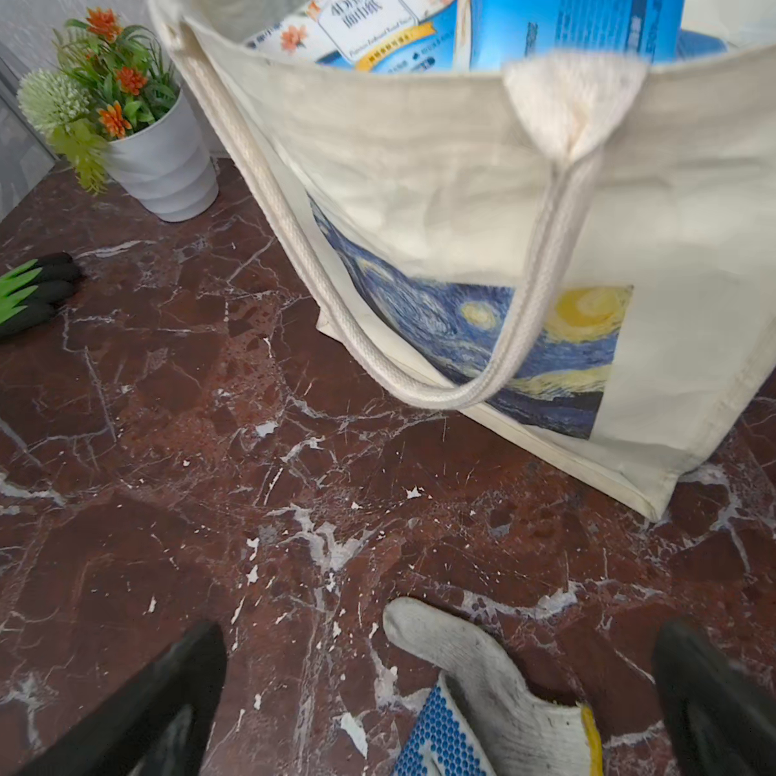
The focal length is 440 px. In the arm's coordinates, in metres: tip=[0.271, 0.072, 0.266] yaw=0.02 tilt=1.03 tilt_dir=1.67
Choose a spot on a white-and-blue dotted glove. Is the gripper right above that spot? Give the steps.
White-and-blue dotted glove: pixel (487, 698)
Going straight down, the gripper lands at: (481, 669)
Error right in the picture ≈ 0.003 m
Error up in the picture ≈ -0.016 m
Picture right, in the arm's axes = (cos(yaw), sin(yaw)) = (cos(0.02), sin(0.02)) = (1.000, 0.020)
Picture up, in the arm's axes = (-sin(yaw), cos(yaw)) = (-0.020, 1.000)
Move = error right × picture right + error up × picture up = 0.003 × (1.000, 0.020) + (-0.016) × (-0.020, 1.000) = (0.003, -0.016) m
Target = tip + move = (0.271, 0.072) + (0.003, -0.016) = (0.274, 0.056) m
Length of the move = √(0.003² + (-0.016)²) = 0.016 m
Lined up (within 0.02 m)? 0.016 < 0.02, so yes
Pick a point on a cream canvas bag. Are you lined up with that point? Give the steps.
Cream canvas bag: pixel (668, 222)
Going straight down, the gripper lands at: (481, 669)
Error right in the picture ≈ 0.083 m
Error up in the picture ≈ 0.124 m
Picture right, in the arm's axes = (cos(yaw), sin(yaw)) = (cos(0.02), sin(0.02)) = (1.000, 0.020)
Picture up, in the arm's axes = (-sin(yaw), cos(yaw)) = (-0.020, 1.000)
Move = error right × picture right + error up × picture up = 0.083 × (1.000, 0.020) + 0.124 × (-0.020, 1.000) = (0.081, 0.126) m
Target = tip + move = (0.271, 0.072) + (0.081, 0.126) = (0.352, 0.198) m
Length of the move = √(0.081² + 0.126²) = 0.150 m
Lined up (within 0.02 m)? 0.150 ≥ 0.02, so no
